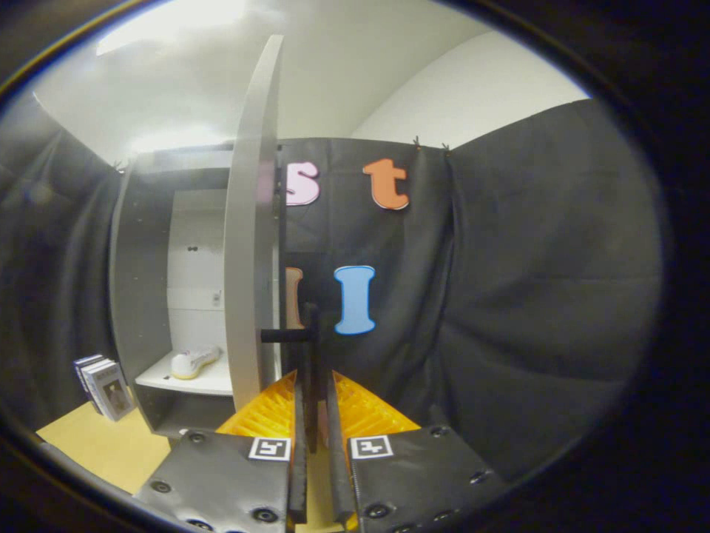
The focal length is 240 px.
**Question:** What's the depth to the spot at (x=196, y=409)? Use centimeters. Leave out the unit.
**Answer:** 47.1

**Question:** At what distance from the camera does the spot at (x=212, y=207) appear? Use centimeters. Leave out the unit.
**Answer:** 66.7

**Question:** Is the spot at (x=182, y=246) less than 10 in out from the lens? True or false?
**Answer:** false

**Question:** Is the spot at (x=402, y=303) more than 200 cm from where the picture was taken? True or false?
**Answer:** false

